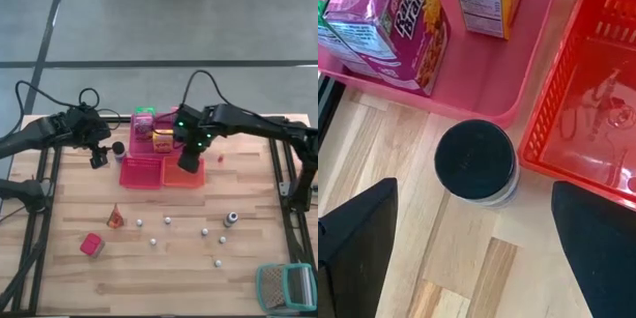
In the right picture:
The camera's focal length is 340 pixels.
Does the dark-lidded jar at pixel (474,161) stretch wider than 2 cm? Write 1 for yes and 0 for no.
1

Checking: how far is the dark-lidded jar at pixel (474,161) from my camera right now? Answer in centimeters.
18.2 cm

